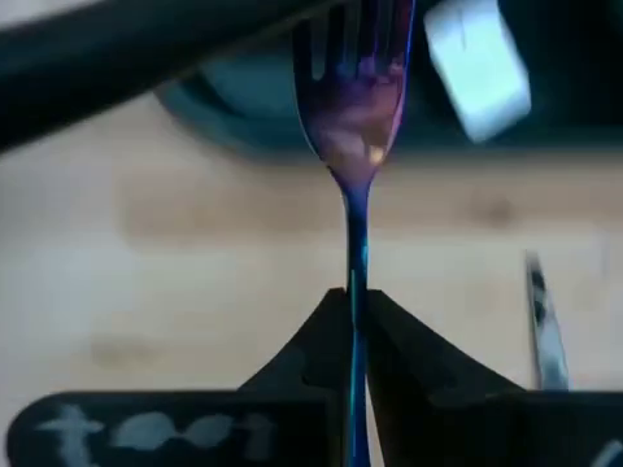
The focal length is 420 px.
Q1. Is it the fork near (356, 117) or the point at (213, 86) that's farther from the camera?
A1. point at (213, 86)

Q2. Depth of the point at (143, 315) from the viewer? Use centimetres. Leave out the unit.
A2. 19.1

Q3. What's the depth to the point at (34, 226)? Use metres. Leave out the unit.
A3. 0.182

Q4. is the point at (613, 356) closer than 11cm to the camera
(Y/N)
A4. N

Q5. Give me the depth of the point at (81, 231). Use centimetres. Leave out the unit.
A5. 18.5

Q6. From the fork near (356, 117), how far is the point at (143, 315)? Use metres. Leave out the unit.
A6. 0.142

